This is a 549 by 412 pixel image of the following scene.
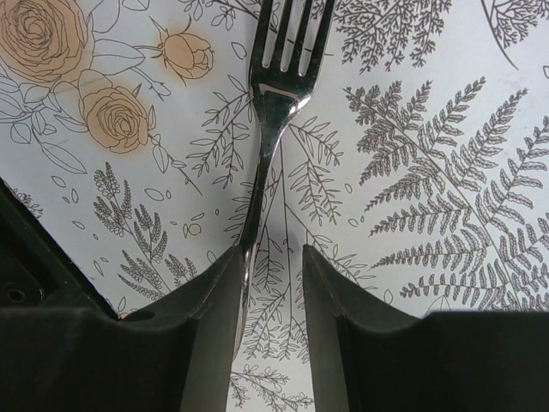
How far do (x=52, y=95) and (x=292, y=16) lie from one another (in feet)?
0.33

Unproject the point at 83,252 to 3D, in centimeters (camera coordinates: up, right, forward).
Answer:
(-2.1, -9.2, 16.1)

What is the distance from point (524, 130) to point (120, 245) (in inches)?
7.24

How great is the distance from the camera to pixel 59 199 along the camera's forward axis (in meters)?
0.15

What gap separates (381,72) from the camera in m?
0.13

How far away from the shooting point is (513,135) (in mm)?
138

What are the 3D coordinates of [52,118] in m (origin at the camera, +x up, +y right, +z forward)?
(0.038, -0.091, 0.137)

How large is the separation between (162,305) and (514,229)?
0.16m

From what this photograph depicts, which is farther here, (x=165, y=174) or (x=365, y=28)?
(x=165, y=174)

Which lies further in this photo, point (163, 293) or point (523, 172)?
point (163, 293)

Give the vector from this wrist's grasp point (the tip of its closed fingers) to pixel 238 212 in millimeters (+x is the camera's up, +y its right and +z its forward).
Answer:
(18, -15, 3)

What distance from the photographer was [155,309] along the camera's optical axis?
7.8 cm

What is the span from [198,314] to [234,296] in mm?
47

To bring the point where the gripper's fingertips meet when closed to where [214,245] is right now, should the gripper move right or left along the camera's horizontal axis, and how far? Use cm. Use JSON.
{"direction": "left", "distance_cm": 2.7}

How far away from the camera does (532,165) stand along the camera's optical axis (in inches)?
5.60

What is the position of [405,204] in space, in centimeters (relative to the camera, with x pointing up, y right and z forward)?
(0.2, 5.8, 15.0)

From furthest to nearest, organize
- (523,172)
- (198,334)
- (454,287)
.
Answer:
(454,287) > (523,172) > (198,334)

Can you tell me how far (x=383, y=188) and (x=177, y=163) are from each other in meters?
0.09

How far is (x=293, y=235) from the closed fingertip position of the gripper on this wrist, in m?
0.01

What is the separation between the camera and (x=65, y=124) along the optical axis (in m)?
0.14

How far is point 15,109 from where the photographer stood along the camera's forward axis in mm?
136

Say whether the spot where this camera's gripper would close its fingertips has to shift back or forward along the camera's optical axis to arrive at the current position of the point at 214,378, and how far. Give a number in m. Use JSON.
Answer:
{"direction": "back", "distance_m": 0.065}

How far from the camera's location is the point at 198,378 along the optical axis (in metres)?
0.07

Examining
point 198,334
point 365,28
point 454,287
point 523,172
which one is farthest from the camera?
point 454,287

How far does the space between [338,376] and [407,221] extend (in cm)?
10.3

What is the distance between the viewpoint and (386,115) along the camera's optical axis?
135mm

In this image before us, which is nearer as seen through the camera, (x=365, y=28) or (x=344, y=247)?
(x=365, y=28)
